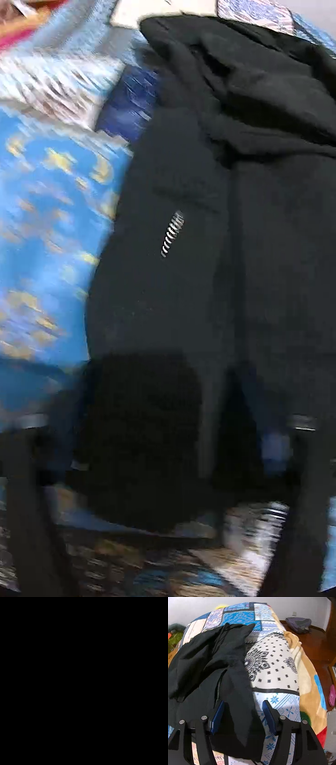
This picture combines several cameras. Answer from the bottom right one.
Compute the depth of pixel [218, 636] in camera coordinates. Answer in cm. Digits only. 22.5
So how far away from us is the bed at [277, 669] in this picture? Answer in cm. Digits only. 14.8
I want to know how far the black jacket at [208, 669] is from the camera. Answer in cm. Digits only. 16.7
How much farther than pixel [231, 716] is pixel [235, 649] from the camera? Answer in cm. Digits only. 8.2
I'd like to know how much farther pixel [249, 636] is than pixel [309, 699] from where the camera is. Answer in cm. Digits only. 15.6
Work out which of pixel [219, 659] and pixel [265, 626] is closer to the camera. pixel [219, 659]
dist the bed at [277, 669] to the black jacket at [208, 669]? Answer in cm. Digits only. 15.1
